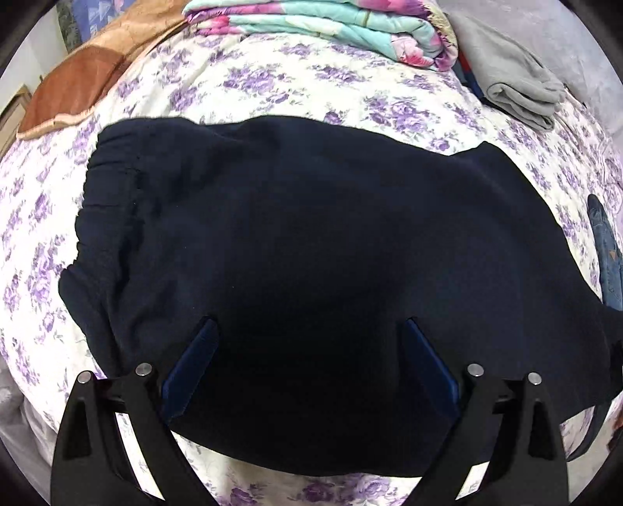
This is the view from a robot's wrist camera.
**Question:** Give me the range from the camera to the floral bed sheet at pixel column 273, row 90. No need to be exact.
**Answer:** 195 mm

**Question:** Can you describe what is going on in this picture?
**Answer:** A dark garment is spread out on a white cloth with purple flowers, with the two black gripper fingers near it at the bottom of the view. Folded fabrics, including a colourful one and a grey one, lie along the far edge. A brown and tan piece of fabric is at the upper left.

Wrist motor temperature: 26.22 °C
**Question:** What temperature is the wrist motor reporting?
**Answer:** The wrist motor is reporting 26.22 °C.

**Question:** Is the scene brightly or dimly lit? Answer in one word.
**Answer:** Brightly

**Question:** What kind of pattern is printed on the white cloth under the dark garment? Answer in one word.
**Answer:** Floral

